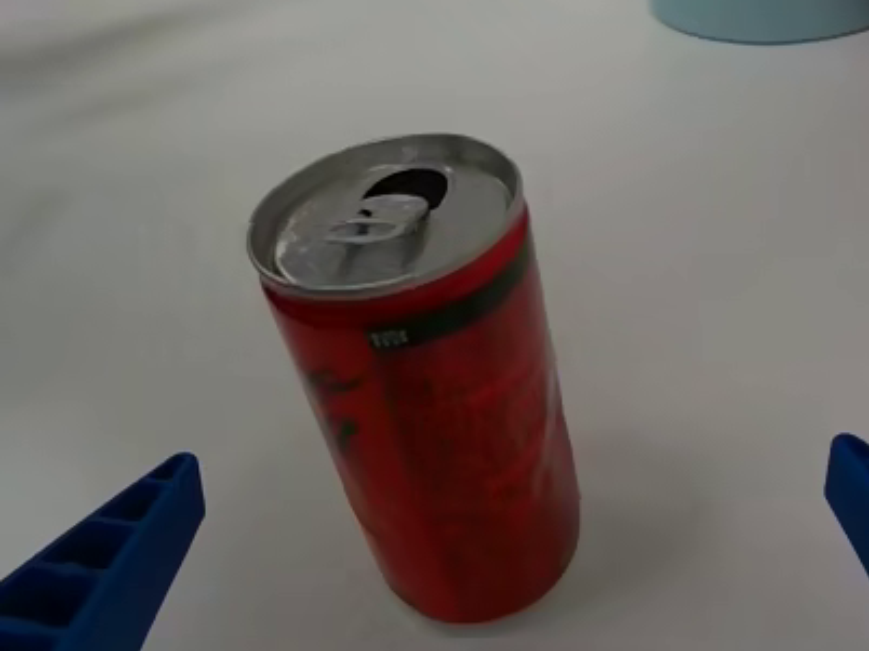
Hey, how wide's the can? Looks like 0.05 m.
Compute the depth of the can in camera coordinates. 0.15 m.
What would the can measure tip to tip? It measures roughly 0.11 m.
